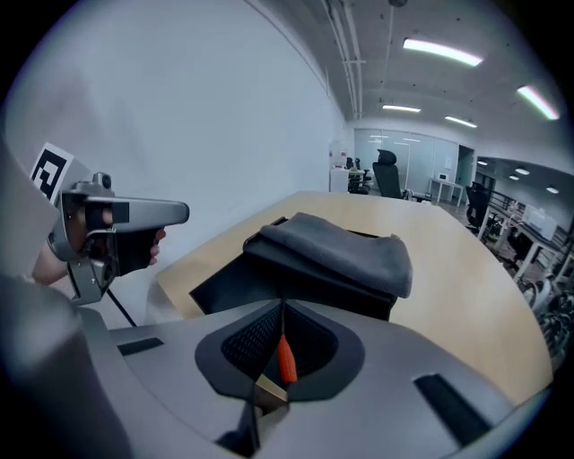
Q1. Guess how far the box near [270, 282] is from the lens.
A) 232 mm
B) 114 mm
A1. A) 232 mm

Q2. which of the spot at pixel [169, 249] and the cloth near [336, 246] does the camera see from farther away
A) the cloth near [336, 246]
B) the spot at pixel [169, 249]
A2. B) the spot at pixel [169, 249]

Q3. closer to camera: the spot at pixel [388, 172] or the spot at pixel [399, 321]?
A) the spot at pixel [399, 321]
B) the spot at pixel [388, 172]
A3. A) the spot at pixel [399, 321]

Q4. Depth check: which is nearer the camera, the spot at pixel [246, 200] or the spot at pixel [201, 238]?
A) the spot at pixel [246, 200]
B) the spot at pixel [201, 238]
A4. B) the spot at pixel [201, 238]

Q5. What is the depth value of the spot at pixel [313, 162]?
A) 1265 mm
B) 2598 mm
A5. A) 1265 mm

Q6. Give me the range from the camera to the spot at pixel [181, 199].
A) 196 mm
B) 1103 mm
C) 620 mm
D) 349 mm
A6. D) 349 mm

